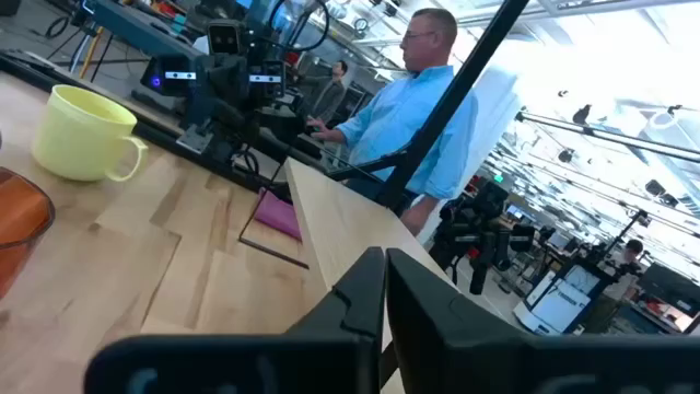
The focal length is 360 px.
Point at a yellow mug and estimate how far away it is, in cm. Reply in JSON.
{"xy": [85, 127], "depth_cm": 39.0}
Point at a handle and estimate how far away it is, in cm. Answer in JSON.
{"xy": [127, 138], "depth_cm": 43.7}
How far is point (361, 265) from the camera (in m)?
0.091
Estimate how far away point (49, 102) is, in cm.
38.6
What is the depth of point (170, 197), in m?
0.519
